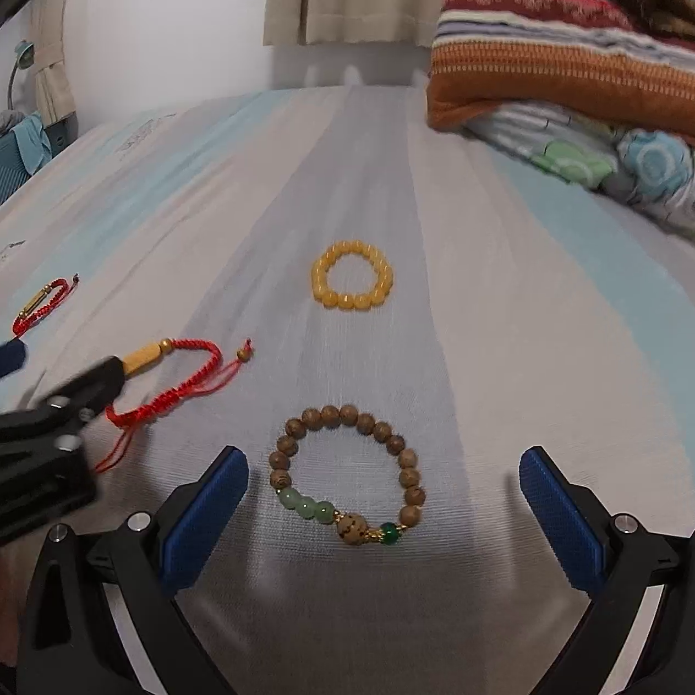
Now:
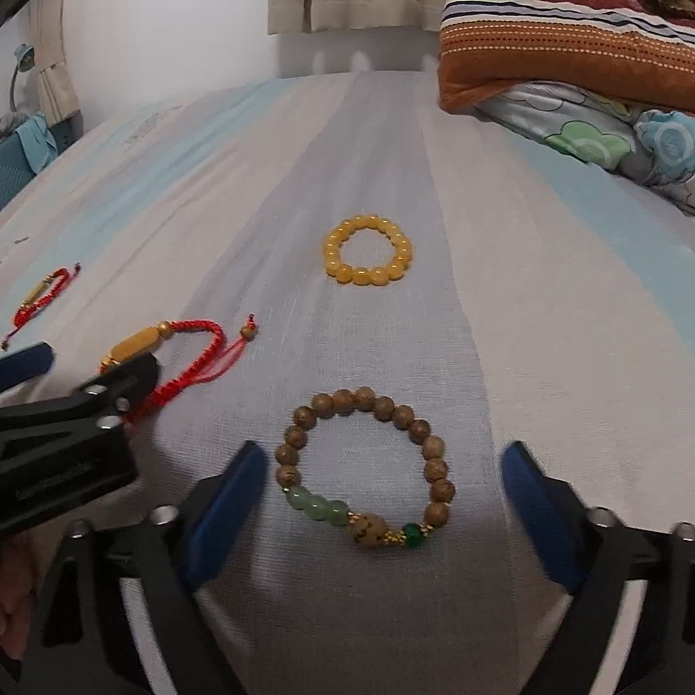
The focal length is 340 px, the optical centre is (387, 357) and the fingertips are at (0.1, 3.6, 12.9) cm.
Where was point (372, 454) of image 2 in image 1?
[355, 463]
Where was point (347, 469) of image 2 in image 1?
[333, 475]
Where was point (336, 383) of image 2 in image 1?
[324, 400]
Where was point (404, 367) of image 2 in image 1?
[384, 387]
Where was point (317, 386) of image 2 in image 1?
[307, 401]
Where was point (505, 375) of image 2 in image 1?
[474, 395]
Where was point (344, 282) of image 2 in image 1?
[330, 307]
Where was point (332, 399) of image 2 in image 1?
[320, 414]
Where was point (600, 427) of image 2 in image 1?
[562, 443]
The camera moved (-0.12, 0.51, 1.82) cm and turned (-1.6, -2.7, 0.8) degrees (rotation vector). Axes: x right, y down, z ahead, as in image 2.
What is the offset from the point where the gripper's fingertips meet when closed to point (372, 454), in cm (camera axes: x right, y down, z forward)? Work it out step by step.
Same point in image 1: (355, 463)
Lens distortion: small
With the camera's turn undone = (355, 463) rotated by (1.6, 2.7, -0.8) degrees = (373, 453)
Parallax in x = 373 - 372 = 1 px, too small to triangulate
Depth by eye: about 11.5 cm
Right of the camera = (x - centre x) * depth / focal length = (372 - 387) * 11.5 / 340 = -0.5 cm
Down from the camera = (y - centre y) * depth / focal length = (454 - 357) * 11.5 / 340 = 3.3 cm
From the fingertips = (right, down, depth) - fingertips = (-0.5, 3.3, 11.5) - (0.1, 3.6, 12.9) = (-0.6, -0.3, -1.4) cm
Would closing now pinch that exact spot? yes
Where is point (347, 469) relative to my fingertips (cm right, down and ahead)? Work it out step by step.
Same point in image 1: (333, 475)
Lens distortion: small
With the camera's turn undone = (333, 475) rotated by (1.6, 2.7, -0.8) degrees = (351, 464)
Parallax in y = 464 - 469 = -5 px, too small to triangulate
Depth by eye: about 11.1 cm
Right of the camera: about -1.4 cm
Down from the camera: about 3.8 cm
From the fingertips = (right, down, depth) - fingertips = (-1.4, 3.8, 11.1) - (0.1, 3.6, 12.9) = (-1.5, 0.2, -1.8) cm
Would closing now pinch that exact spot? yes
